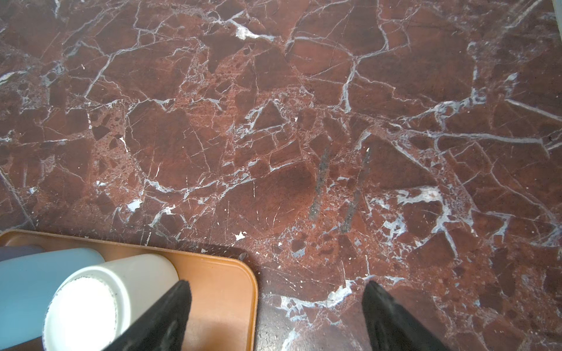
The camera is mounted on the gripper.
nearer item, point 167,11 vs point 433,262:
Point 433,262.
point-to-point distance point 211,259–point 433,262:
0.259 m.
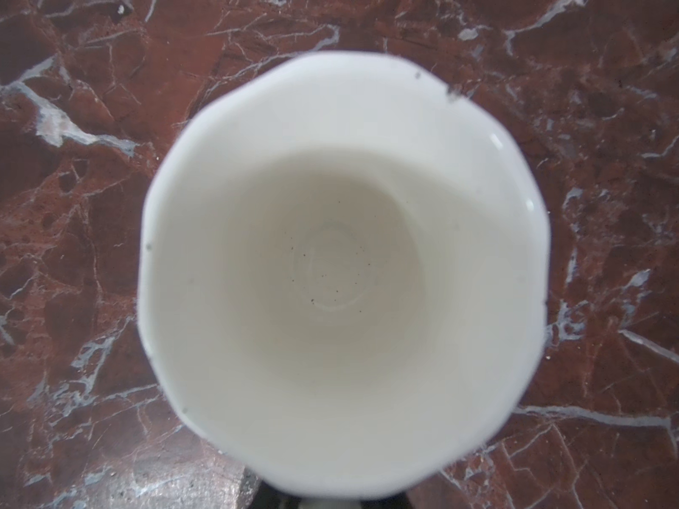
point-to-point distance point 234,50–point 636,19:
0.256 m.
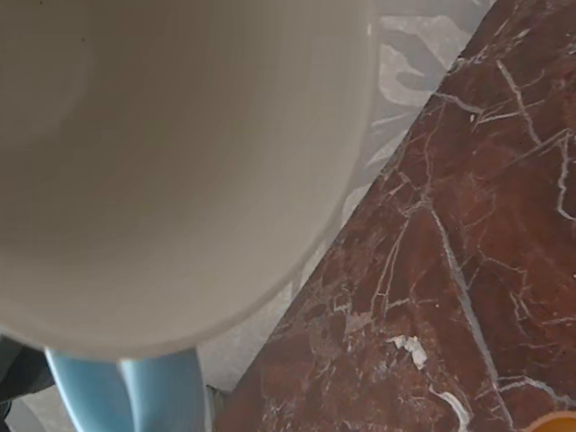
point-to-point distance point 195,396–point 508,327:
0.330 m.
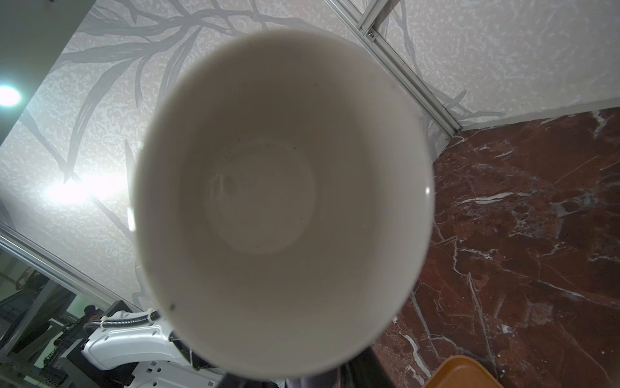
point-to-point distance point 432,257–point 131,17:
0.893 m.
